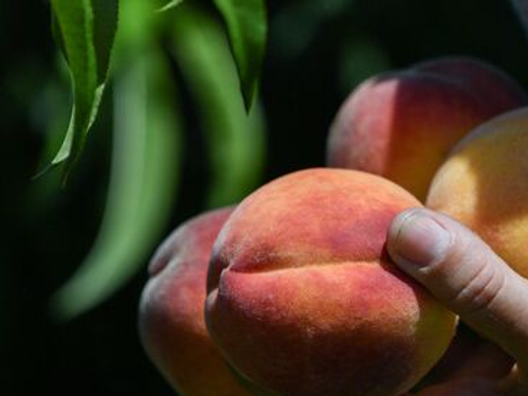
the green leaf @ x=131, y=183 breadth: 25 millimeters.
Euclidean the green leaf @ x=131, y=183–the peach @ x=321, y=293: 227 millimeters.
shallower of the peach @ x=321, y=293 and the green leaf @ x=131, y=183: The peach.
